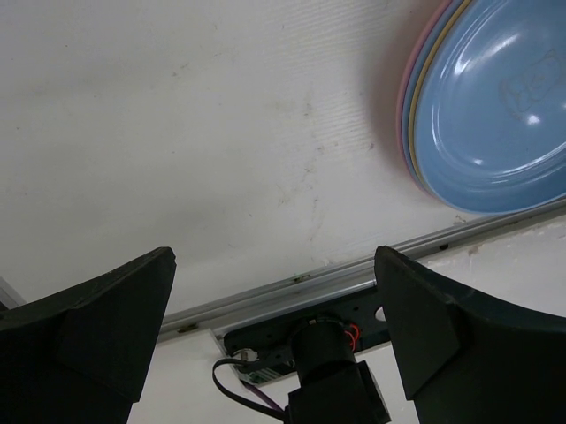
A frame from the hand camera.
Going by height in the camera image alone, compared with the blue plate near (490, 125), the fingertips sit lower.
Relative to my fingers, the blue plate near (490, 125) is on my right.
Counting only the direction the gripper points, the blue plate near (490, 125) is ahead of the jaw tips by 0.14 meters.
